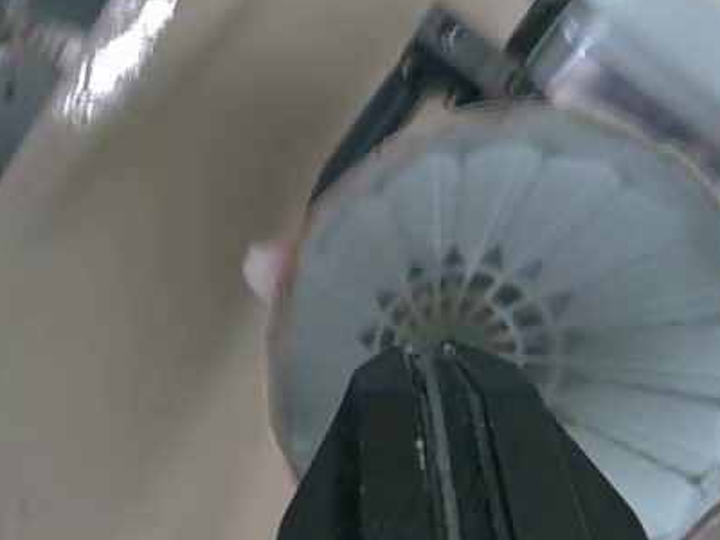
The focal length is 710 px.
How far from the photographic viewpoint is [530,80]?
142 millimetres

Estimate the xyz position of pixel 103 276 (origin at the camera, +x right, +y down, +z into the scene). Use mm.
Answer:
(-79, 2, 217)

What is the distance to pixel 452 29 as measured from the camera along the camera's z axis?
14.6cm

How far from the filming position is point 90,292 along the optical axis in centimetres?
21.4

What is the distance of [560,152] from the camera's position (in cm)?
10.8

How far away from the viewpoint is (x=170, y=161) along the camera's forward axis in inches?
9.30

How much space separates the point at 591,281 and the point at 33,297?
0.545 feet

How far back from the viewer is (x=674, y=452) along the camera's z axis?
4.39 inches

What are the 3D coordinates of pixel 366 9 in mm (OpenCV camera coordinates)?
(2, -100, 276)

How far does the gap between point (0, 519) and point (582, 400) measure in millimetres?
157

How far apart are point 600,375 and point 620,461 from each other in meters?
0.015

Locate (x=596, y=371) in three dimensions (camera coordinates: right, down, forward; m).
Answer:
(0.040, 0.017, 0.119)

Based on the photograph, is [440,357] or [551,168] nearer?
[440,357]

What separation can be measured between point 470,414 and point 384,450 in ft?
0.036

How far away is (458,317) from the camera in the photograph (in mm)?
120

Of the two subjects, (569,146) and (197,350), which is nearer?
(569,146)

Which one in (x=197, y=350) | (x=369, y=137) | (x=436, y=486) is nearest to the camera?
(x=436, y=486)

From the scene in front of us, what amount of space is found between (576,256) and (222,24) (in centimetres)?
19.2

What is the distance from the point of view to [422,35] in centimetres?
14.7

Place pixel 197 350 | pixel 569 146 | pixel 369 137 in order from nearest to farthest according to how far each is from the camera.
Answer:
1. pixel 569 146
2. pixel 369 137
3. pixel 197 350

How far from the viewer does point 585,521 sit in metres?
0.061

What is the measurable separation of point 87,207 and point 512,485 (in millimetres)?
195
